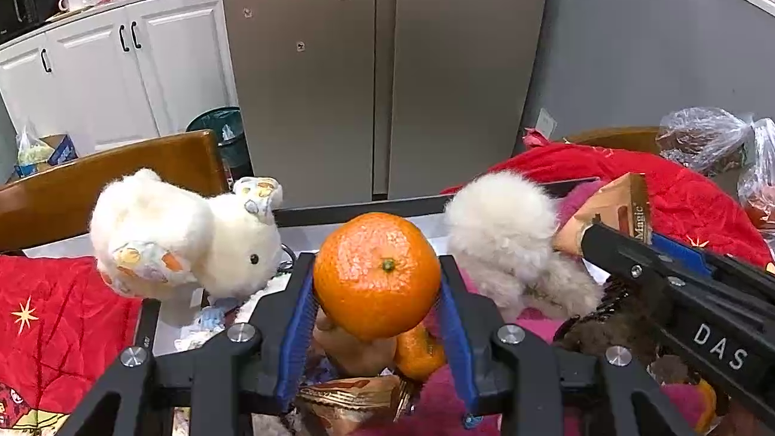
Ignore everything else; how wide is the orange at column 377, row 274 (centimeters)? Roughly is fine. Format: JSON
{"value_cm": 3}
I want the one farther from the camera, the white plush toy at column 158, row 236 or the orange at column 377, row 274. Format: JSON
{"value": "white plush toy"}
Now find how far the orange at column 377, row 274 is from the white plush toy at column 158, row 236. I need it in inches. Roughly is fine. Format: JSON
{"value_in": 4}
